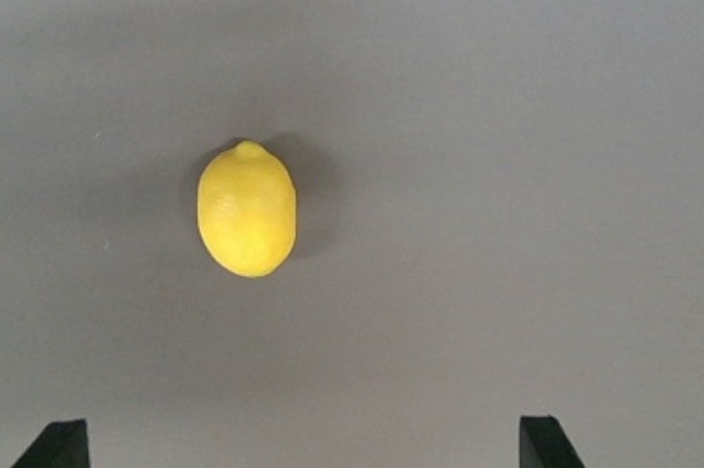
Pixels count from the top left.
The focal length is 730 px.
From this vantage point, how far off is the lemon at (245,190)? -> 45.2 cm
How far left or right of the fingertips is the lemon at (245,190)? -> 5.3 cm left
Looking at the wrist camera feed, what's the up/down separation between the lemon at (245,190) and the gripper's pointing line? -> 1.1 cm up
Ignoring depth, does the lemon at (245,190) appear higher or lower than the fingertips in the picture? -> higher
